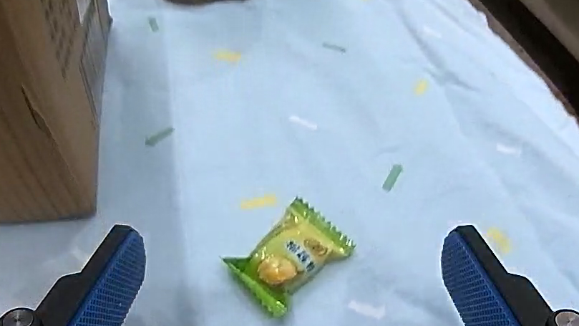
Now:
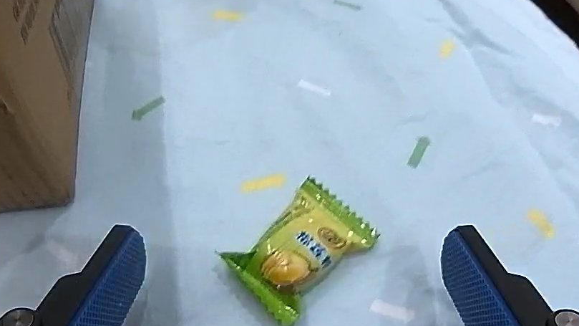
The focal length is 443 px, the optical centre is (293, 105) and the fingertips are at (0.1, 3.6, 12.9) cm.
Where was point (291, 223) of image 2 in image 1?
[281, 234]
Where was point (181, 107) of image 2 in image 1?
[188, 136]
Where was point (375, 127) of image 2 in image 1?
[355, 155]
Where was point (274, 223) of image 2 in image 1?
[267, 234]
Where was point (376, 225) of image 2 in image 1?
[352, 237]
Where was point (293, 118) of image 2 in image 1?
[285, 148]
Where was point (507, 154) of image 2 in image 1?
[471, 179]
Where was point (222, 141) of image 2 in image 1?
[224, 166]
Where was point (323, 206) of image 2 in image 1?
[309, 221]
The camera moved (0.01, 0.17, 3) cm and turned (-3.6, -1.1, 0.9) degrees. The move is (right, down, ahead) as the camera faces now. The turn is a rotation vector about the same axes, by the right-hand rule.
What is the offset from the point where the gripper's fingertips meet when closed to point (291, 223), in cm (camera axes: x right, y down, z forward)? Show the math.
Same point in image 1: (281, 234)
Lens distortion: too large to triangulate
Depth ~ 13.4 cm
Right of the camera = (x - centre x) * depth / focal length = (291 - 293) * 13.4 / 443 = -0.1 cm
Down from the camera = (y - centre y) * depth / focal length = (223 - 105) * 13.4 / 443 = 3.6 cm
Offset = (right, down, depth) - fingertips = (-0.1, 3.6, 13.4) - (0.1, 3.6, 12.9) = (-0.2, 0.0, 0.5) cm
Between the fingers? yes
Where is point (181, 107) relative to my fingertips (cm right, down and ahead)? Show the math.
Same point in image 1: (188, 136)
Lens distortion: small
Corrected for the turn = (188, 136) rotated by (3.6, 1.1, -0.9) degrees = (197, 110)
Shift in x = 197 - 181 = 16 px
Pixels from centre = 197 - 293 = -96 px
Depth = (focal length * move right - pixels from centre * move ahead) / shift = (443 * 0.01 - (-96) * 3) / 16 = (4.43 - (-288)) / 16 = 292.43 / 16 = 18.3 cm
Right of the camera = (x - centre x) * depth / focal length = (181 - 293) * 18.3 / 443 = -4.6 cm
Down from the camera = (y - centre y) * depth / focal length = (107 - 105) * 18.3 / 443 = 0.1 cm
Offset = (right, down, depth) - fingertips = (-4.6, 0.1, 18.3) - (0.1, 3.6, 12.9) = (-4.7, -3.5, 5.4) cm
Between the fingers? no
